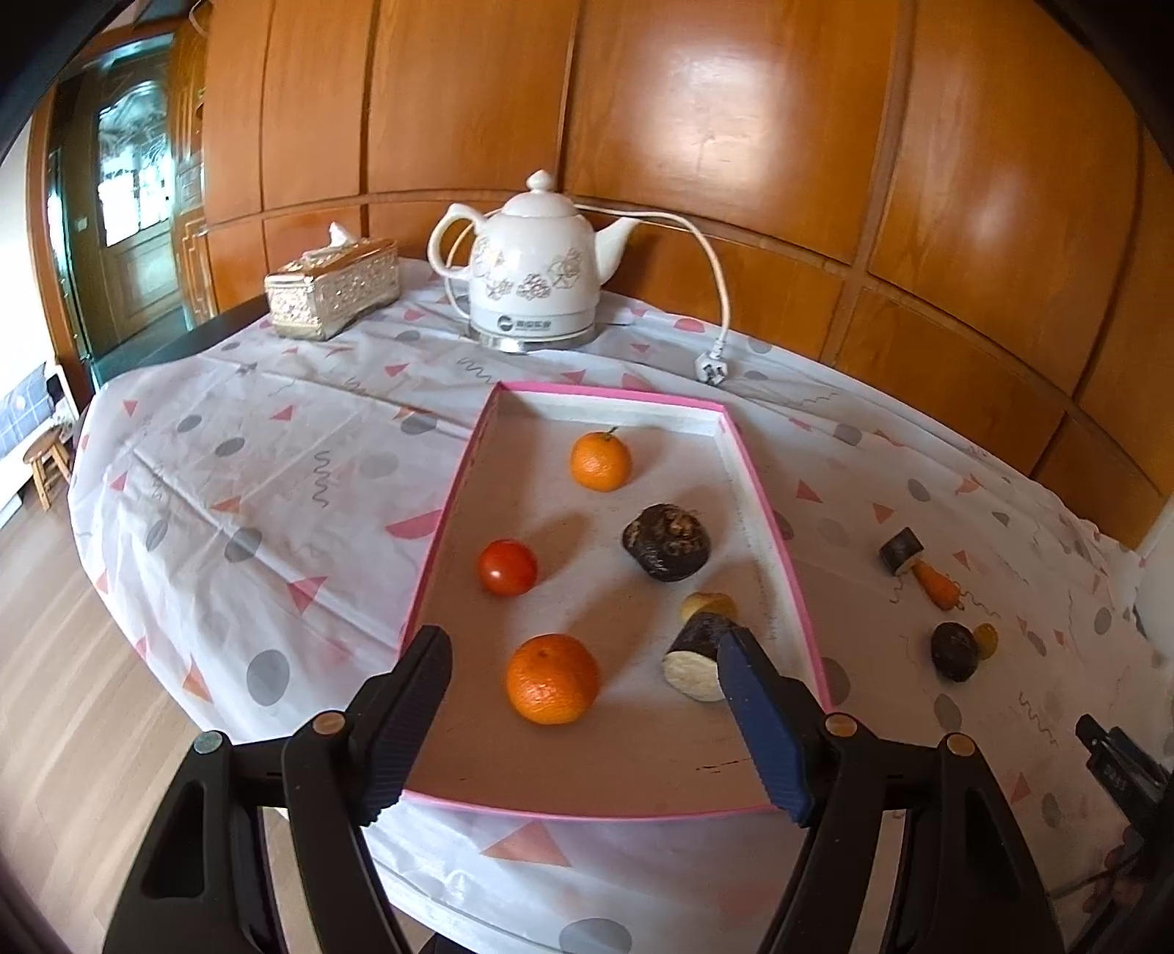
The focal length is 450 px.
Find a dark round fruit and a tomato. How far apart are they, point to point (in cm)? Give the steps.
Dark round fruit: at (666, 541), depth: about 23.7 cm
Tomato: at (507, 567), depth: about 21.6 cm
Difference in the image plane: about 8.2 cm
Depth difference = 23.7 - 21.6 = 2.1 cm
Total distance = sqrt(difference in the image plane^2 + depth difference^2) = sqrt(8.2^2 + 2.1^2) = 8.5 cm
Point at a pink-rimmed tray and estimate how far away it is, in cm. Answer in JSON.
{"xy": [784, 558], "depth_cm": 23.1}
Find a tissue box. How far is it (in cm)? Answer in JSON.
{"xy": [334, 288], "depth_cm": 44.8}
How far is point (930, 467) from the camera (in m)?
0.362
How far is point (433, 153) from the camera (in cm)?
48.5
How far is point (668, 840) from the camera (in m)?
0.146
